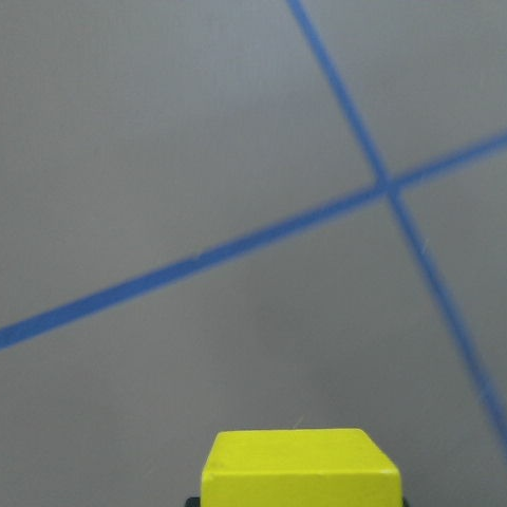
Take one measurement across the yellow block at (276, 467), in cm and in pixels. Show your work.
Real size: about 5.1 cm
Endpoints: (205, 467), (395, 467)
Apparent size = 395 - 205 = 190 px
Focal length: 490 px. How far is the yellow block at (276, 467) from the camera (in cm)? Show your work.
Distance = focal length * real size / apparent size = 490 * 5.1 / 190 = 13.2 cm
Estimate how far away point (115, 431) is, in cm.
25.1
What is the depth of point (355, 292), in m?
0.30
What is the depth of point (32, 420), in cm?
24.3
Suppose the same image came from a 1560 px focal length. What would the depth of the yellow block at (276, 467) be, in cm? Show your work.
Distance = focal length * real size / apparent size = 1560 * 5.1 / 190 = 41.9 cm
